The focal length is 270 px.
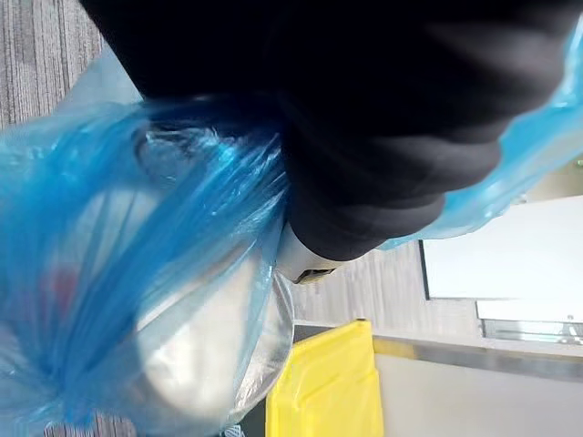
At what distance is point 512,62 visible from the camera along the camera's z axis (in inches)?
1.57

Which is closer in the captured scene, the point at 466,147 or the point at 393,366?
the point at 466,147

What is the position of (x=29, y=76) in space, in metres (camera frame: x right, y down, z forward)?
(-0.525, -0.298, 0.532)

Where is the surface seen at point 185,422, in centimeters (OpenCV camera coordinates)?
(-3.7, 6.4, 9.1)

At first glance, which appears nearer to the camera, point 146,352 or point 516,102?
point 516,102

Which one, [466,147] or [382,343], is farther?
[382,343]

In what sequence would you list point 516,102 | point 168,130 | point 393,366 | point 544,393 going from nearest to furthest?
1. point 516,102
2. point 168,130
3. point 544,393
4. point 393,366

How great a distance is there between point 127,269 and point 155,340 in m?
0.026

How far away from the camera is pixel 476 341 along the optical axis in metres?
0.552

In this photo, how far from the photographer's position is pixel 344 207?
66 mm

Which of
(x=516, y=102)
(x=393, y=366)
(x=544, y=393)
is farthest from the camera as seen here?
(x=393, y=366)

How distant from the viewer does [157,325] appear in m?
0.091

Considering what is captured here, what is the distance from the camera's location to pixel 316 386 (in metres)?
0.454

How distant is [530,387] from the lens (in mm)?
474

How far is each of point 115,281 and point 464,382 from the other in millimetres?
661

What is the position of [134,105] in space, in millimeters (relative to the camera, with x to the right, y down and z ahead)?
(-50, -38, 85)

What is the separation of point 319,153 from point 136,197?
0.194ft

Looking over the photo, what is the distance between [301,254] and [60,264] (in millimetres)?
86

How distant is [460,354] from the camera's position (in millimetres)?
545

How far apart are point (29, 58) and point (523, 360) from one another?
3.596 feet

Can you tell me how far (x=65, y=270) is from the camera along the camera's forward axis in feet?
0.315

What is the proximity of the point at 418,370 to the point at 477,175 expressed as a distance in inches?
25.62

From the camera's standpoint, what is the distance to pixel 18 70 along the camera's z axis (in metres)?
0.519
